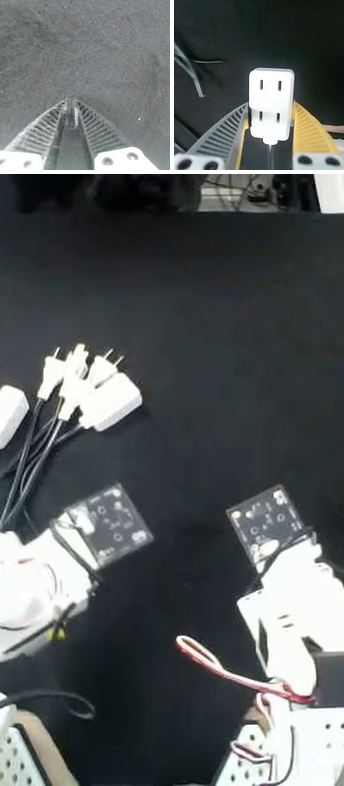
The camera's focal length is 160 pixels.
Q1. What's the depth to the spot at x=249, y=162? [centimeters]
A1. About 21.3 cm

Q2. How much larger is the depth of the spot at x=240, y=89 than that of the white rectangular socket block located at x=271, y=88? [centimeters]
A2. About 7.2 cm

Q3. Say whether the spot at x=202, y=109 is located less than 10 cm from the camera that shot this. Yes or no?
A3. No

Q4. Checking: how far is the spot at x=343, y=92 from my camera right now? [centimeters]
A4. About 17.1 cm

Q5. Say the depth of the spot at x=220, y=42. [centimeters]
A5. About 17.7 cm

